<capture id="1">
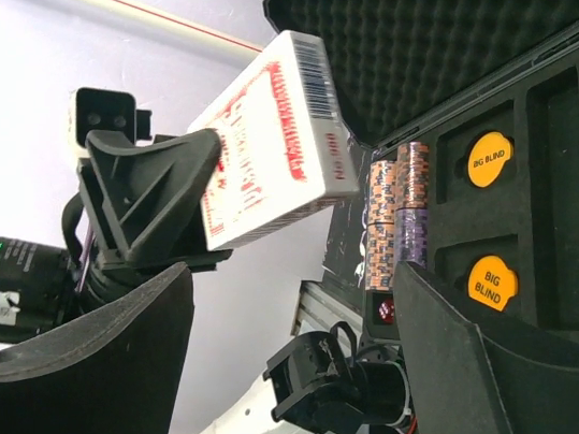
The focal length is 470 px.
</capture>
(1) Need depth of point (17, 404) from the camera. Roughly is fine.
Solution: around 2 in
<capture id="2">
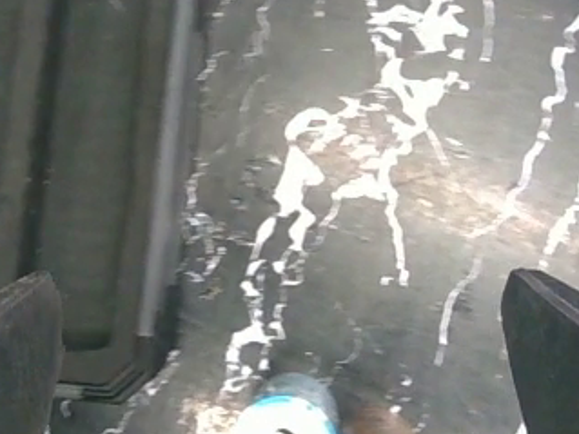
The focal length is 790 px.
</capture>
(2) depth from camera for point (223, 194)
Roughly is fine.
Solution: around 14 in
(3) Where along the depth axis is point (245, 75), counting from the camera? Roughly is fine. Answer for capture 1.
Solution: around 8 in
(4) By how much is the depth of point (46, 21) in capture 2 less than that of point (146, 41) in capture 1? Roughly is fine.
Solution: 13 in
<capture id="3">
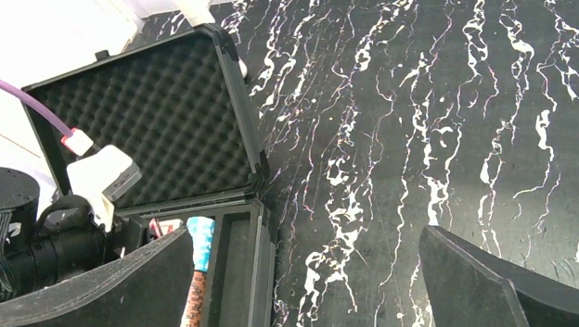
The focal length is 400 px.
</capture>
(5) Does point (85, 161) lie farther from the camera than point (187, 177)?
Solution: no
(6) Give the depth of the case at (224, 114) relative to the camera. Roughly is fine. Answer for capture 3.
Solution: around 20 in
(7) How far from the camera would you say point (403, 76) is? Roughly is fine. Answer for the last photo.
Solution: around 22 in
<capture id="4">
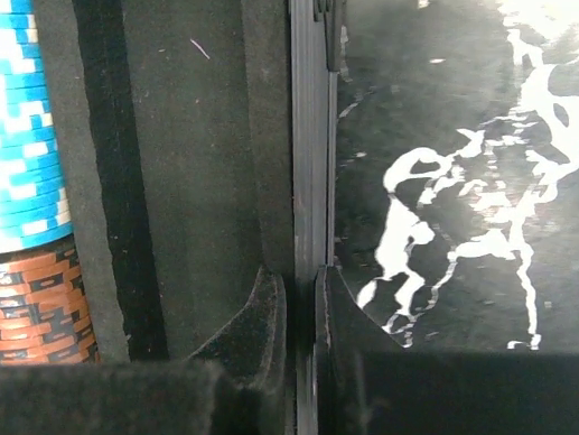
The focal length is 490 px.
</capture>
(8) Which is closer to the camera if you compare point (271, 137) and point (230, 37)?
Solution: point (271, 137)
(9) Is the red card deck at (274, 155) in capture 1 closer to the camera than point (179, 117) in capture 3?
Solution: yes
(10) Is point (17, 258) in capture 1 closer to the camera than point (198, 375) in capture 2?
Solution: yes
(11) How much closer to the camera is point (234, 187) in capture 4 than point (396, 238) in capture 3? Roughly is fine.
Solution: 11 in
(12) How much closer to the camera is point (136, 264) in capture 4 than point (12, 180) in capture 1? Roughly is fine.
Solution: 17 in
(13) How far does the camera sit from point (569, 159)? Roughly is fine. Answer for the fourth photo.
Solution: around 6 in
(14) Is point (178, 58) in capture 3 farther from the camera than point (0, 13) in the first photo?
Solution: no
